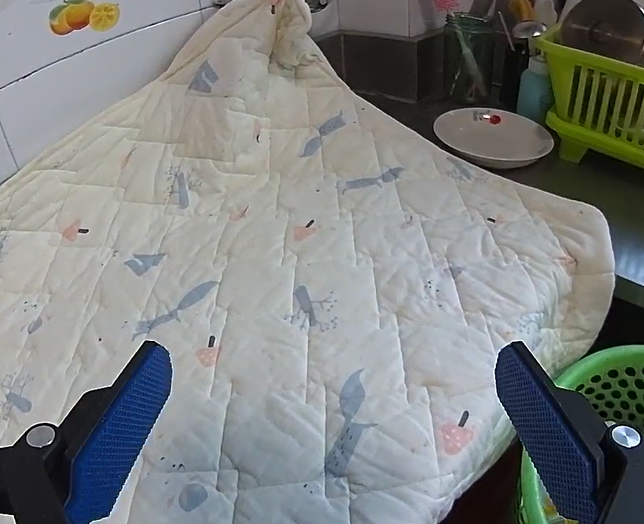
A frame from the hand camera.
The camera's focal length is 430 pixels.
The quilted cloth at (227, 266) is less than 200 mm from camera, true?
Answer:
no
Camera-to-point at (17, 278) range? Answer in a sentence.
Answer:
Judging by eye, the point at (17, 278) is 417 mm from the camera.
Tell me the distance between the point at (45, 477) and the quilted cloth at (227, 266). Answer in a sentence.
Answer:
The quilted cloth at (227, 266) lies at a distance from the point at (45, 477) of about 383 mm.
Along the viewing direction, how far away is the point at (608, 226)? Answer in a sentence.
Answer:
Relative to the camera, the point at (608, 226) sits at a depth of 443 mm.
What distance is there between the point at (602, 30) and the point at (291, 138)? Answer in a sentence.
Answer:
Taking depth into account, the point at (602, 30) and the point at (291, 138) are 481 mm apart.
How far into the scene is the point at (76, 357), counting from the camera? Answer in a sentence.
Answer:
The camera's distance to the point at (76, 357) comes out to 356 mm.
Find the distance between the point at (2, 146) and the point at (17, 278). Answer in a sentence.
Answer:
The segment joining the point at (2, 146) and the point at (17, 278) has a length of 160 mm.
